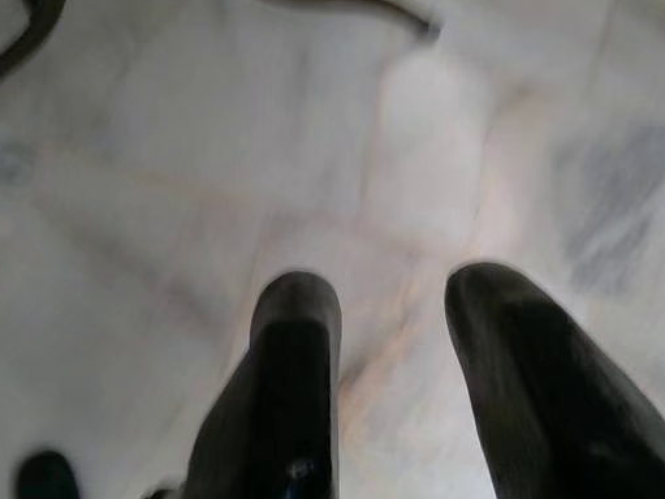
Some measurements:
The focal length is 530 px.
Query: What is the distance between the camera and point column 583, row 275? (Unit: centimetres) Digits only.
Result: 67
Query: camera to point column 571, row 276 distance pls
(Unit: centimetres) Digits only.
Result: 66
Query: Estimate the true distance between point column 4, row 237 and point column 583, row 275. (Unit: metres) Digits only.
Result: 0.73
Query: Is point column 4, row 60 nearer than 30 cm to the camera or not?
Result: No.
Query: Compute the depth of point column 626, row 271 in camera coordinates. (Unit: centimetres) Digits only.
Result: 67
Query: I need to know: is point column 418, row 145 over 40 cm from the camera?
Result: Yes.
